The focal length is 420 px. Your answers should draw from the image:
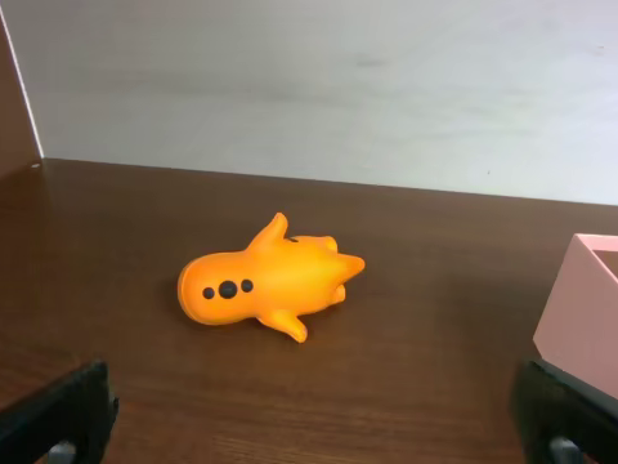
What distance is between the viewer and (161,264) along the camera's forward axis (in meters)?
0.427

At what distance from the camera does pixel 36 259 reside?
433 mm

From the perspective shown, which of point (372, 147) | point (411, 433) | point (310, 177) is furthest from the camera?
point (310, 177)

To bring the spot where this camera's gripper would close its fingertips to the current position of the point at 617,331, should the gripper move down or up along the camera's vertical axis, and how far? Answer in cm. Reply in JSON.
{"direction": "down", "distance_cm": 2.4}

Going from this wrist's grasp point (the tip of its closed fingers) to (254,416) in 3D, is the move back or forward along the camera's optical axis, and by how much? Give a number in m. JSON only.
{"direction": "forward", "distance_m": 0.179}

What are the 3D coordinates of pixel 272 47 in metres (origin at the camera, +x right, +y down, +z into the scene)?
(-0.048, -0.243, 0.549)

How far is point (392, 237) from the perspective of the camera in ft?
1.588

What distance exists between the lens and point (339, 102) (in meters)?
0.568

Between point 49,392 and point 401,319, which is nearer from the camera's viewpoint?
point 49,392

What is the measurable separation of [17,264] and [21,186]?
0.734 feet

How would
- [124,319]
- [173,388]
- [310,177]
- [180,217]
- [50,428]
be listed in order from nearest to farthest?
[50,428]
[173,388]
[124,319]
[180,217]
[310,177]

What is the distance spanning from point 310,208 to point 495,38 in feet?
1.006

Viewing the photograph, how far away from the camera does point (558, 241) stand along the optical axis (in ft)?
1.593

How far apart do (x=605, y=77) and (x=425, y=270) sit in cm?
34.1

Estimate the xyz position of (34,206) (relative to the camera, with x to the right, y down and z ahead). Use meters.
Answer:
(-0.350, -0.032, 0.536)

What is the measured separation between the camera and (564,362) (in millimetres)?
291

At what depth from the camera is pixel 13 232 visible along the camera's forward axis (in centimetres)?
47.9

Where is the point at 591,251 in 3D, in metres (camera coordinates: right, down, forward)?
(0.184, 0.013, 0.267)

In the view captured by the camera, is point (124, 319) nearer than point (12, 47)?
Yes

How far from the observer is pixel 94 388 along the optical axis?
0.088 metres

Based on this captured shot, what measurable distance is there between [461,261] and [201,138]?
0.410 meters

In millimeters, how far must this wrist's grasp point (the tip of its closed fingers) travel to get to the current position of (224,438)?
198

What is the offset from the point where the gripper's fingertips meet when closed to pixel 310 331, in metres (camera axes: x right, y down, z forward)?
(0.001, 0.048, 0.250)

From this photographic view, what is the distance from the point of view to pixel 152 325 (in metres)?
0.350

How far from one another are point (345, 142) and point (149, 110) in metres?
0.294

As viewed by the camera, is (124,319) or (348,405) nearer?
(348,405)

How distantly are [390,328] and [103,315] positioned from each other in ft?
0.803
